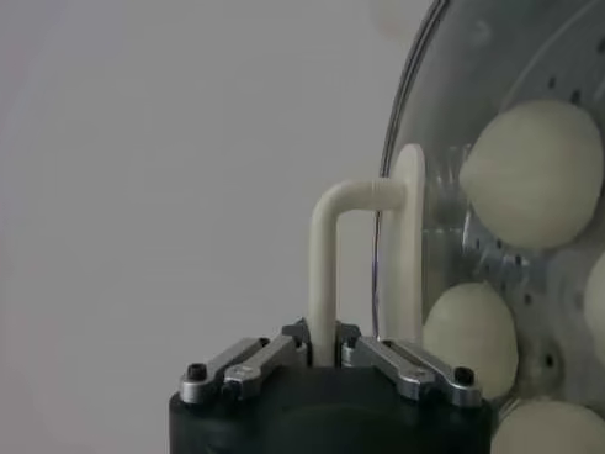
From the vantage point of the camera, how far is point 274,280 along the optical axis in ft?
1.765

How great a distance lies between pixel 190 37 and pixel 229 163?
0.185 meters

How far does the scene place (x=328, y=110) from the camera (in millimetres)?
563

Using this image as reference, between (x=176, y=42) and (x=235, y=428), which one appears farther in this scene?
(x=176, y=42)

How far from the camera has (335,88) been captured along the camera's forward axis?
564 mm

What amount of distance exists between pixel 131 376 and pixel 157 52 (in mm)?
432

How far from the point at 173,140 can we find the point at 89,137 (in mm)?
111

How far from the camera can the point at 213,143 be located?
553mm

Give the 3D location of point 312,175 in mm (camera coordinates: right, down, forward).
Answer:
(13, -69, 556)

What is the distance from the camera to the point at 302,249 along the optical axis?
54.4 centimetres

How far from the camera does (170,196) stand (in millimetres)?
541

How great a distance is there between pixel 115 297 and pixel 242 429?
44.7cm

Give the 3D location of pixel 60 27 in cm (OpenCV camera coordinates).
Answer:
(-33.3, -27.4, 55.9)

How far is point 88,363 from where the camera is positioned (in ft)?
1.666

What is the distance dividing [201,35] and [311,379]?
53.6 cm

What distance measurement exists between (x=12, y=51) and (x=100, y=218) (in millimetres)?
262

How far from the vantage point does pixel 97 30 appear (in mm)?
560

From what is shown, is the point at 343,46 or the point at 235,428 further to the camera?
the point at 343,46

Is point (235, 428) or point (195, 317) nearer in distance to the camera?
point (235, 428)

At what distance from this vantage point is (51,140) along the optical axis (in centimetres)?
53.9

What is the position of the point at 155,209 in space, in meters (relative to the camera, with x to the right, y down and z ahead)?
(-0.194, -0.024, 0.538)
